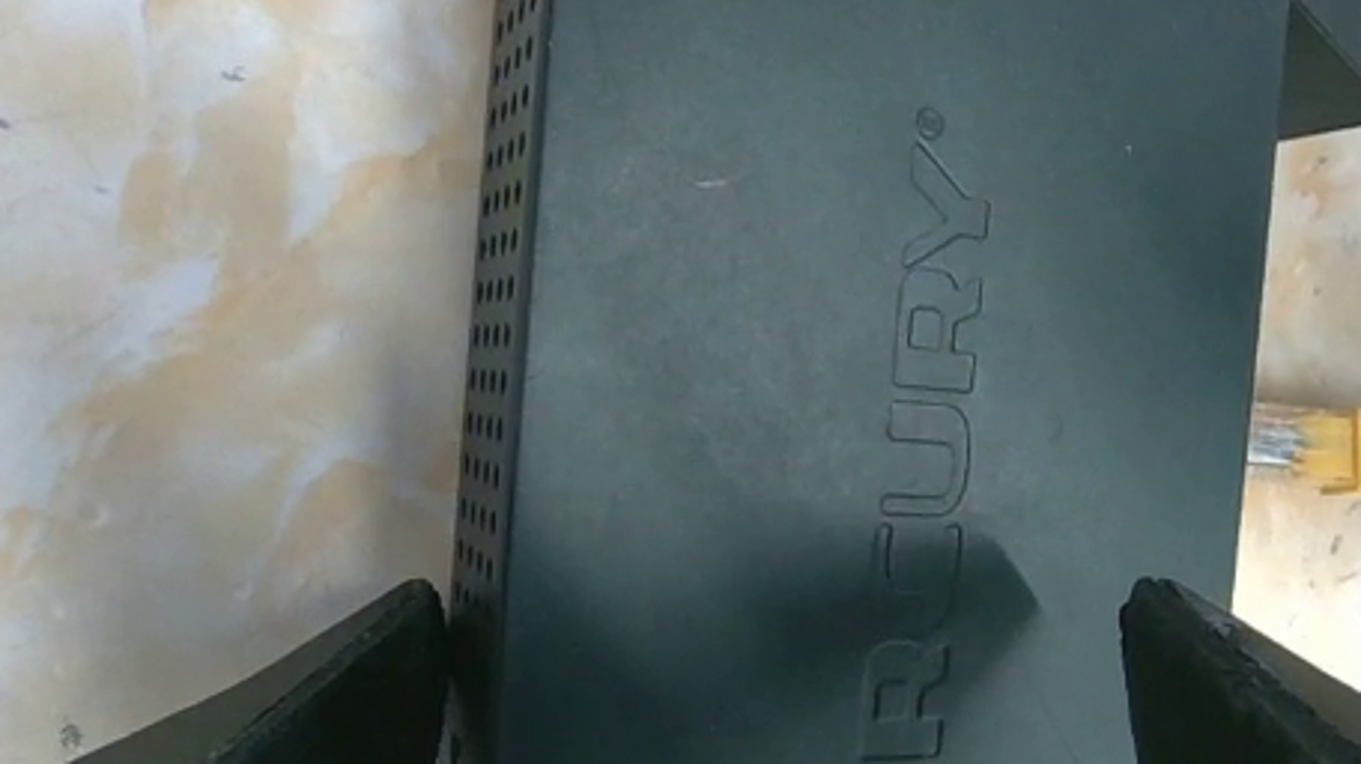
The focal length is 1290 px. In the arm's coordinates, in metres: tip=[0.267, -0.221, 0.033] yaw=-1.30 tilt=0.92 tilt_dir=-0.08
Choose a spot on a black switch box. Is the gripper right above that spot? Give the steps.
Black switch box: at (884, 117)
Going straight down, the gripper lands at: (787, 615)
Offset right in the picture ≈ 0.008 m
Offset up in the picture ≈ 0.056 m
Picture right, in the arm's axes = (cos(yaw), sin(yaw)) = (cos(-1.30), sin(-1.30)) = (0.267, -0.964)
Picture up, in the arm's axes = (-sin(yaw), cos(yaw)) = (0.964, 0.267)
Move = offset right × picture right + offset up × picture up = 0.008 × (0.267, -0.964) + 0.056 × (0.964, 0.267) = (0.056, 0.007) m
Target = tip + move = (0.267, -0.221) + (0.056, 0.007) = (0.323, -0.214) m
Distance to move = √(0.056² + 0.007²) = 0.056 m
Lined up (within 0.02 m)? 0.056 ≥ 0.02, so no
